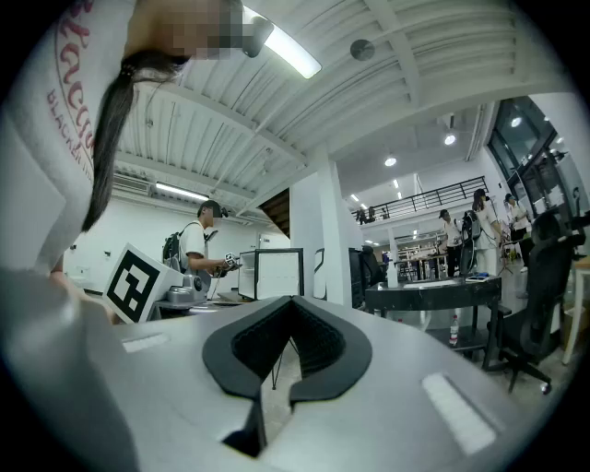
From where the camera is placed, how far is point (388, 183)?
22.562ft

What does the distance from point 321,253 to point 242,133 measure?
6.949 feet

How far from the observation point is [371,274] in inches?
80.41

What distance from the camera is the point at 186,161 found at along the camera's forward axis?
77.04 inches

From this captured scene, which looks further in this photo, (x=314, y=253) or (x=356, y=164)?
(x=356, y=164)

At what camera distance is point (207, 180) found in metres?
2.46

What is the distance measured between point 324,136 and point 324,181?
27.18 inches

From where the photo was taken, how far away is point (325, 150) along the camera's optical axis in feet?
5.85

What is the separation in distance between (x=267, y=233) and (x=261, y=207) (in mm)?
1668

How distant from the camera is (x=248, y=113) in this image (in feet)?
4.41

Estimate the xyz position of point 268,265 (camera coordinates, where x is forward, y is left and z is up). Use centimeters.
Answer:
(105.2, 20.6, -25.5)

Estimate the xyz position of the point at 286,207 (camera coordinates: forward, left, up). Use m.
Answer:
(3.382, 0.223, 0.623)

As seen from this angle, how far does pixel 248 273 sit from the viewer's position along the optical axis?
1.24 m

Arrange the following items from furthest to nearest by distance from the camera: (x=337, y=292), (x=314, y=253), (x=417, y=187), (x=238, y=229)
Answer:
(x=417, y=187)
(x=238, y=229)
(x=314, y=253)
(x=337, y=292)

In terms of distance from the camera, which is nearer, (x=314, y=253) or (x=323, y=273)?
(x=323, y=273)

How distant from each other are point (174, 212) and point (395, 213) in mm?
8900

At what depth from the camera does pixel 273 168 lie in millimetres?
2394

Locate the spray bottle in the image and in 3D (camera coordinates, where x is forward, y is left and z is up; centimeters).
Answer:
(392, 274), at (91.8, -74.3, -31.6)
